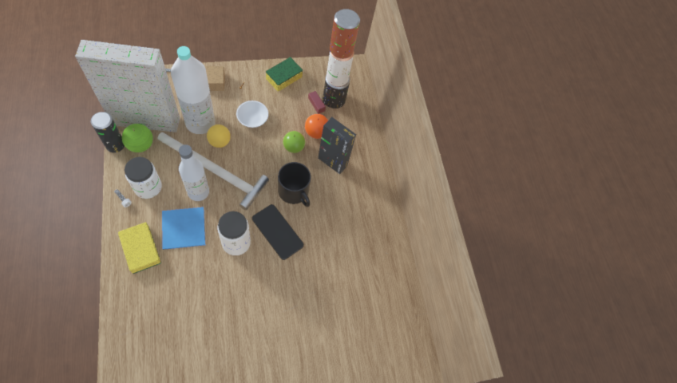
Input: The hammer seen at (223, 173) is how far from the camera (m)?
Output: From the viewpoint of this photo, the hammer seen at (223, 173) is 1.4 metres away.
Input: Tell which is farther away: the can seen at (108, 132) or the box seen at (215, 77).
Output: Between the can seen at (108, 132) and the box seen at (215, 77), the more distant from the lens is the box.
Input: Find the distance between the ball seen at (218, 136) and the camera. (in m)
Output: The distance between the lens and the ball seen at (218, 136) is 1.4 metres.
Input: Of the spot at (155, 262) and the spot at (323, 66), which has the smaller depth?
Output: In the comparison between the spot at (155, 262) and the spot at (323, 66), the closer to the camera is the spot at (155, 262).
